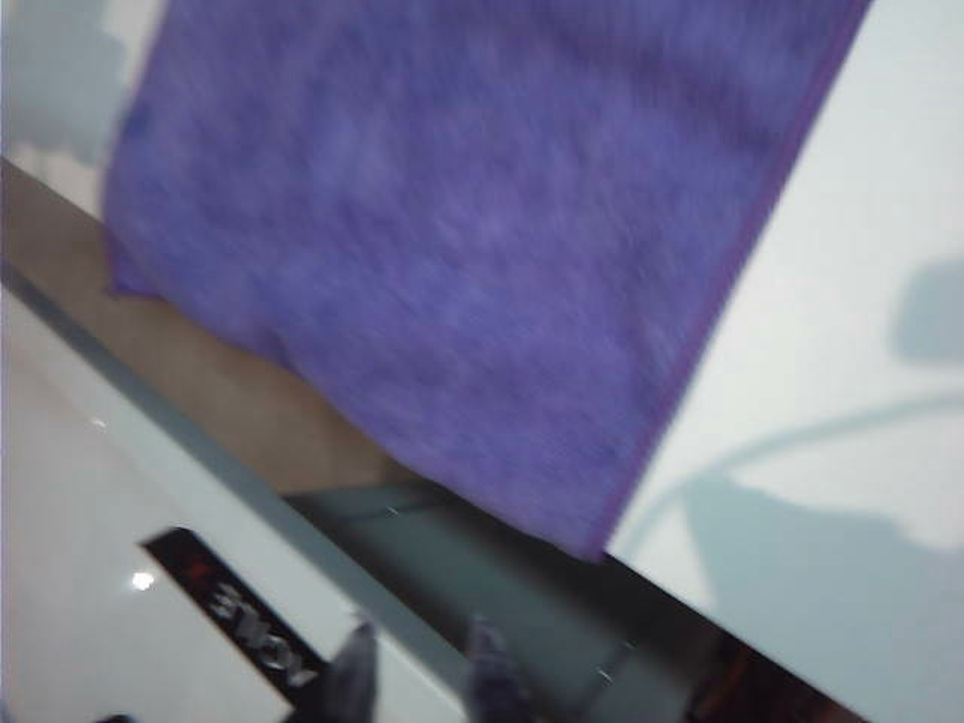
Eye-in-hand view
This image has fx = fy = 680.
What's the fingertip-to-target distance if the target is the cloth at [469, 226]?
6.4in
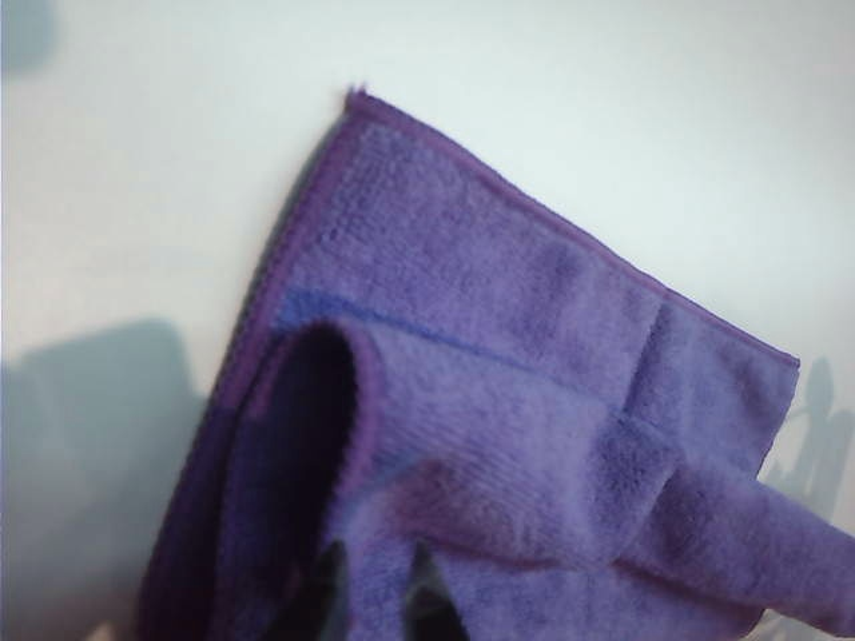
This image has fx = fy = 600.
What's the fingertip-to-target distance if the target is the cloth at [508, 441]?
2.8in
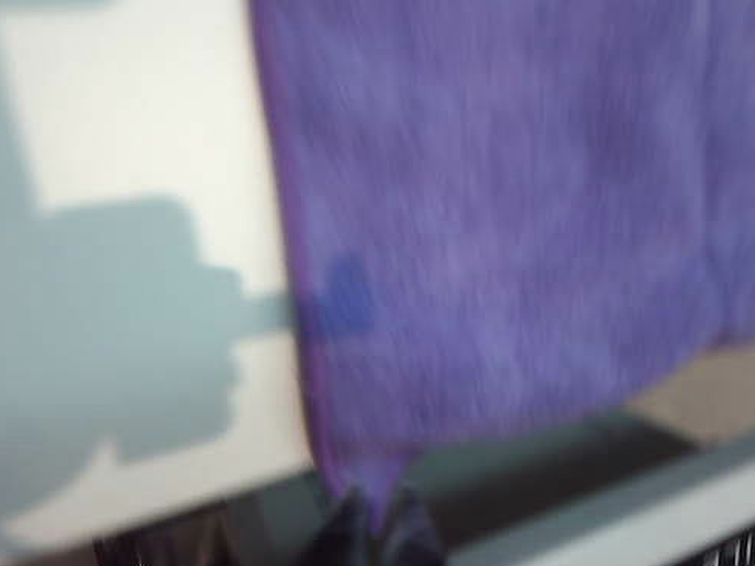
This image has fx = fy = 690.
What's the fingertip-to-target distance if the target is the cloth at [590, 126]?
6.0in
